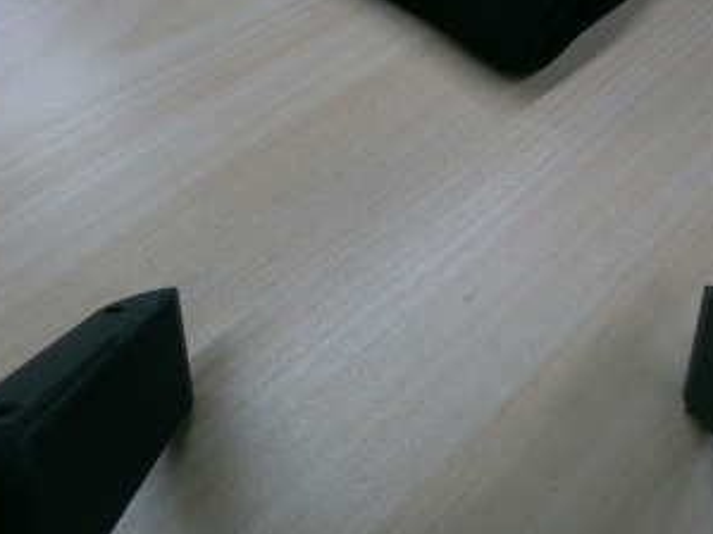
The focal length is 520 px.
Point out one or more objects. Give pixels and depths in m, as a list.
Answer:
- cloth [504, 17]: 0.141 m

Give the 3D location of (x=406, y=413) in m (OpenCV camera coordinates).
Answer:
(0.010, 0.029, 0.101)

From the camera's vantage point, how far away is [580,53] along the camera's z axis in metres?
0.146

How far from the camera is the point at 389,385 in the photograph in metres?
0.104

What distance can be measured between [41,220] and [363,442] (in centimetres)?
9.0

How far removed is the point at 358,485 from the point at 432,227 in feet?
0.190

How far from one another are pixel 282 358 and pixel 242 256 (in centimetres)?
2.6

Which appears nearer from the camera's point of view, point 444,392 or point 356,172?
point 444,392

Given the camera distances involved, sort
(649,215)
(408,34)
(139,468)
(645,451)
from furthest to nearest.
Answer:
1. (408,34)
2. (649,215)
3. (645,451)
4. (139,468)

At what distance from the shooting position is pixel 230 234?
12.2 cm

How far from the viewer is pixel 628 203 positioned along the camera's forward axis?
12.0cm

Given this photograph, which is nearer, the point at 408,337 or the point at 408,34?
the point at 408,337

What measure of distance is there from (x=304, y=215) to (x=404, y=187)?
0.99 inches

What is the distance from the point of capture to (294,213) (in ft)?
0.407

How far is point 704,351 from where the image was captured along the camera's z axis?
0.261ft

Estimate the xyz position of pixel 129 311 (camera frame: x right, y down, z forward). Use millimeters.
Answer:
(-33, 6, 78)

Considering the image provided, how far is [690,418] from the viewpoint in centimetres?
9.9

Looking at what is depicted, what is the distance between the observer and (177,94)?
5.63 inches
